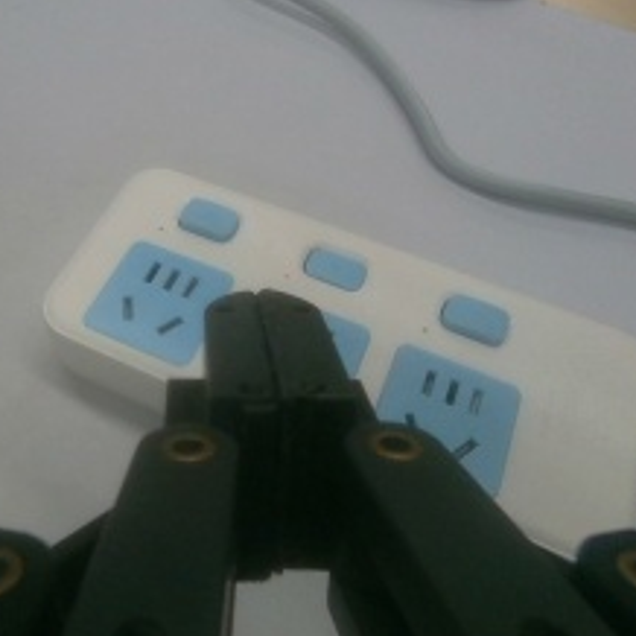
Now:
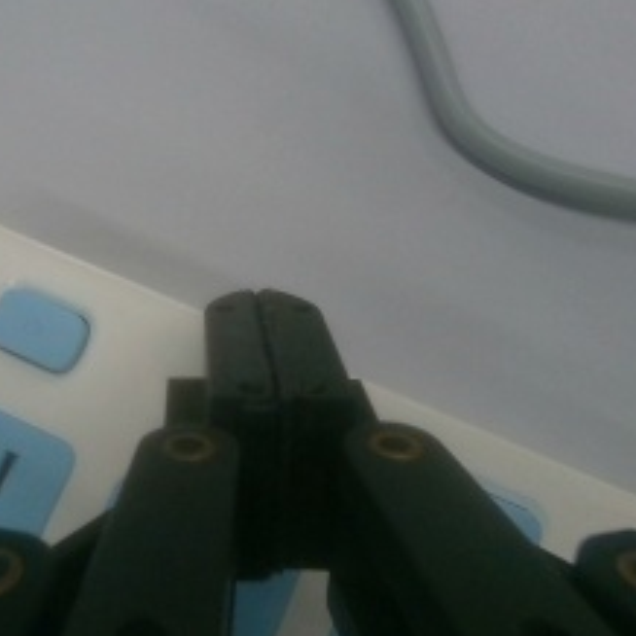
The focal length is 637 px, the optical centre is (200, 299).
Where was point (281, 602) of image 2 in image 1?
[359, 350]
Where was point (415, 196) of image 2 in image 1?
[417, 195]
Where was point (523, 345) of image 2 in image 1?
[492, 274]
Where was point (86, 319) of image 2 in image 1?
[237, 216]
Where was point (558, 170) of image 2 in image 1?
[502, 180]
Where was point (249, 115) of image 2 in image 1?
[311, 151]
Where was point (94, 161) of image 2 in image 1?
[217, 172]
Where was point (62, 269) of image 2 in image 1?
[220, 193]
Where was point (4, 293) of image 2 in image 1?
[187, 202]
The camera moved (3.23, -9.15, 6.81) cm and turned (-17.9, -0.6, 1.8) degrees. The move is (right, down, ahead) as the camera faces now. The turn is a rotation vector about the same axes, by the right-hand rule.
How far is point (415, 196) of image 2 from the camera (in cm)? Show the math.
Match in image 1: (417, 195)
Lens distortion: small
Without the rotation = (417, 195) rotated by (17.9, 0.6, -1.8) degrees = (442, -37)
Shift in y = -37 - 196 = -233 px
Pixels from centre = -37 - 299 = -336 px
Depth = (focal length * move down - pixels from centre * move ahead) / shift = (637 * (-9.15) - (-336) * 6.81) / (-233) = (-5828.55 - (-2288.16)) / (-233) = -3540.39 / (-233) = 15.2 cm
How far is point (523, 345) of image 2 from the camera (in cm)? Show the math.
Match in image 1: (492, 274)
Lens distortion: small
Without the rotation = (492, 274) rotated by (17.9, 0.6, -1.8) degrees = (516, 54)
Shift in y = 54 - 345 = -291 px
Pixels from centre = 54 - 299 = -245 px
Depth = (focal length * move down - pixels from centre * move ahead) / shift = (637 * (-9.15) - (-245) * 6.81) / (-291) = (-5828.55 - (-1668.45)) / (-291) = -4160.1 / (-291) = 14.3 cm
